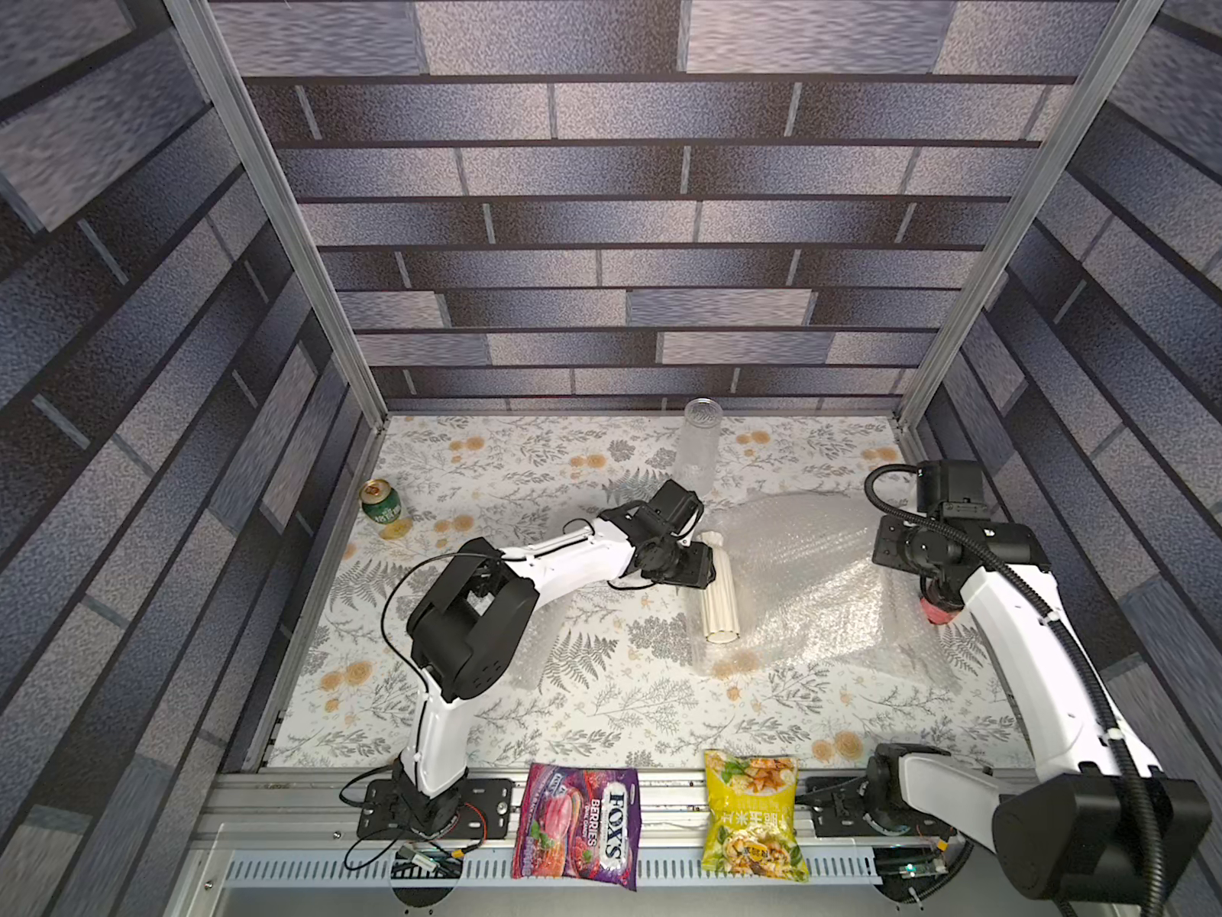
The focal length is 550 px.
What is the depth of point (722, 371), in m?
1.206
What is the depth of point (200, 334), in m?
0.738
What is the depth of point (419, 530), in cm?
104.7
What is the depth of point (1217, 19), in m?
0.622
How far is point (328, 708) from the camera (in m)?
0.845
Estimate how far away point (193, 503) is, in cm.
72.8
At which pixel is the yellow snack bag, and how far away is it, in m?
(752, 831), 0.700 m
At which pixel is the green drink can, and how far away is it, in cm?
(381, 502), 95.3 cm
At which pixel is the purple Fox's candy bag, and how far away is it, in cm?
(584, 821), 72.8 cm
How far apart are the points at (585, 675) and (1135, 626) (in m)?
0.751
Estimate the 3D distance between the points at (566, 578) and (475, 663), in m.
0.130
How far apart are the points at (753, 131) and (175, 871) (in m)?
1.291
